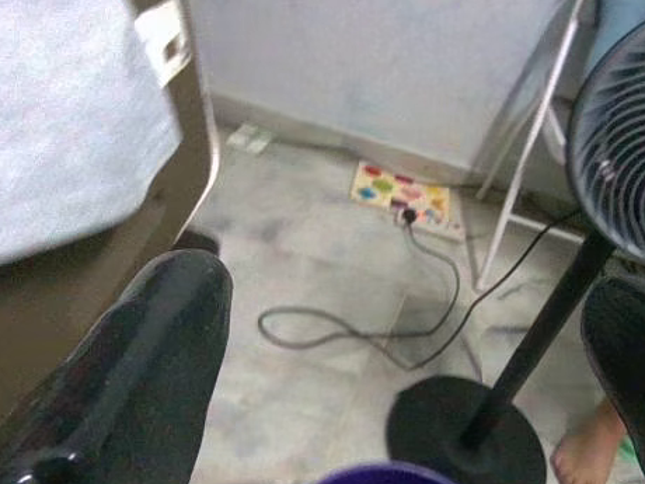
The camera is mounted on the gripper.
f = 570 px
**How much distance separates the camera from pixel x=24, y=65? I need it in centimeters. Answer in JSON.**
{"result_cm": 26.0}

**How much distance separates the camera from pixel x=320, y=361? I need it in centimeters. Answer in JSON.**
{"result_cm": 108.4}

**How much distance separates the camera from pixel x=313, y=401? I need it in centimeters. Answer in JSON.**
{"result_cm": 101.2}

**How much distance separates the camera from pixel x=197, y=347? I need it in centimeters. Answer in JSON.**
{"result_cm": 8.3}

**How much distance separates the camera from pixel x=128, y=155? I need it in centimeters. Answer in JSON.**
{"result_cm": 30.4}

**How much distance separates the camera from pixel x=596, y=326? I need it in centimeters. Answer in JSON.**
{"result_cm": 9.5}

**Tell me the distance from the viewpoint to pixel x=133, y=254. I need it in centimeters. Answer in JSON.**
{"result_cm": 39.1}

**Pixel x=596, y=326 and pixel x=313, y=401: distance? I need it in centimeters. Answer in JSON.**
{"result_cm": 95.8}

